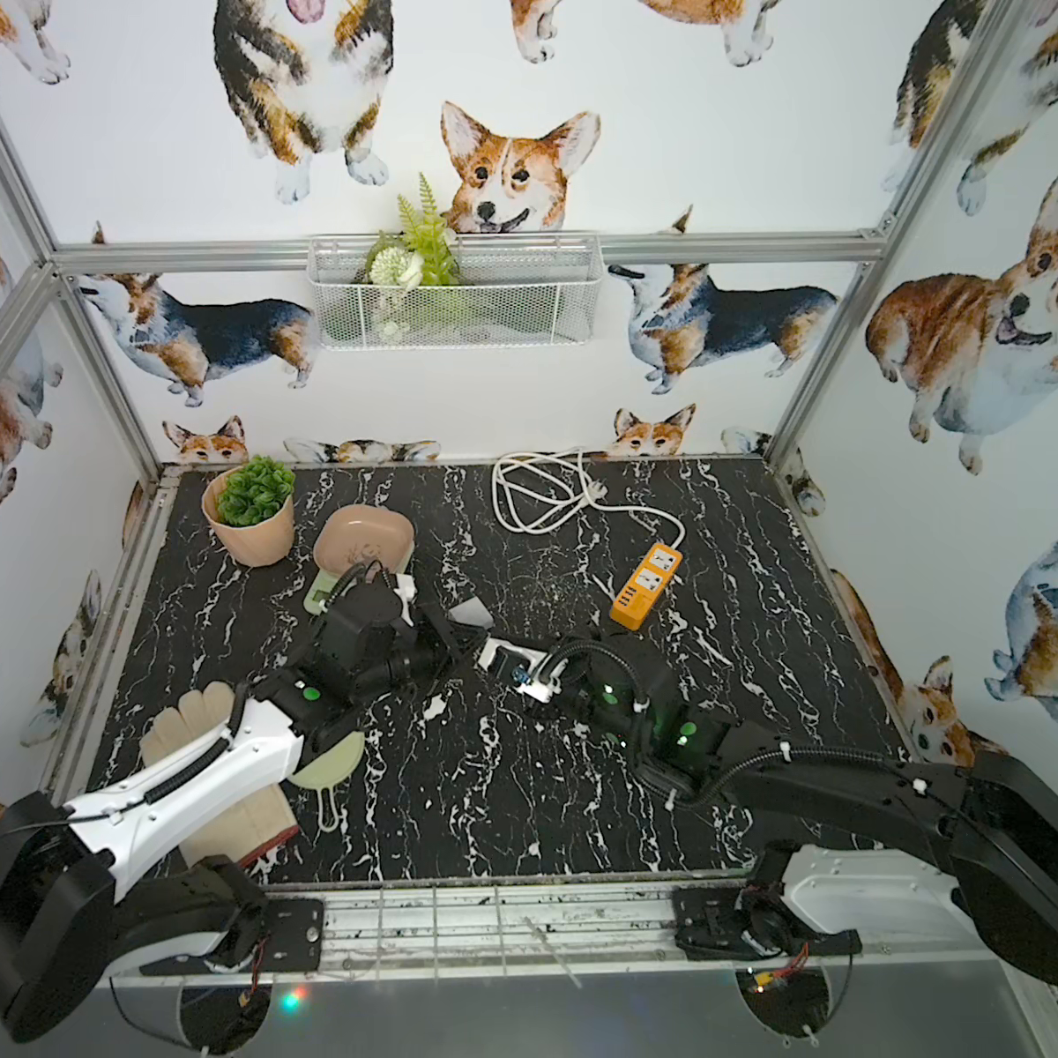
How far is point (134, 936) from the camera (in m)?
0.51
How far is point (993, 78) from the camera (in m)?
0.77
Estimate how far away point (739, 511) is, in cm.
116.9
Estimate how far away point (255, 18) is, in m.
0.75
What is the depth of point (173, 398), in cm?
115.0
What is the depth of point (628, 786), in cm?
86.2
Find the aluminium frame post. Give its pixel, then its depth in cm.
(985, 24), 75.9 cm
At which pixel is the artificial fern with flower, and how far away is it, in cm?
(414, 262), 83.2 cm
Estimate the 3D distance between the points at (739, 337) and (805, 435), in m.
0.26
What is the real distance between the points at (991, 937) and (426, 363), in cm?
95.4
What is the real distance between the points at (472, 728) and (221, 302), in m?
0.75
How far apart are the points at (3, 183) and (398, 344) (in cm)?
53.6
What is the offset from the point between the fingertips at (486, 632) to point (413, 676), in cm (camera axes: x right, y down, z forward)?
-8.3, 3.0, -9.4
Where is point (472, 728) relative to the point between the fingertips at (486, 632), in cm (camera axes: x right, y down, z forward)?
-1.0, 15.6, 13.3
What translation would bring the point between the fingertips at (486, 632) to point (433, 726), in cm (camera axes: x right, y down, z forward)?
-6.4, 15.5, 13.7
